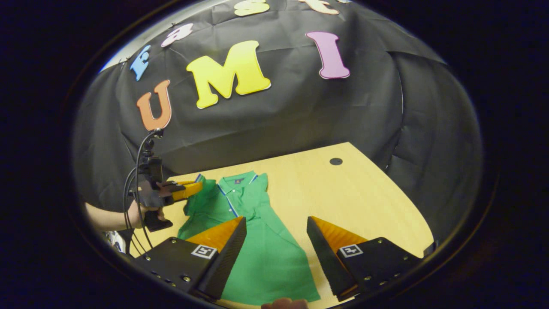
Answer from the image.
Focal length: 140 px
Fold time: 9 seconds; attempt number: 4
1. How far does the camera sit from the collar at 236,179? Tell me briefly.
Around 56.0 centimeters.
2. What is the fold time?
The fold time is 9 seconds.
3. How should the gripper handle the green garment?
Pinch the fabric gently near an edge and move it slowly so it doesn't bunch up.
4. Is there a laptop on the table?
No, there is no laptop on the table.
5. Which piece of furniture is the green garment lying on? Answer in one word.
Table
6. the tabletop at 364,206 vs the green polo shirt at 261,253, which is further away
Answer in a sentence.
The tabletop, it's more distant.
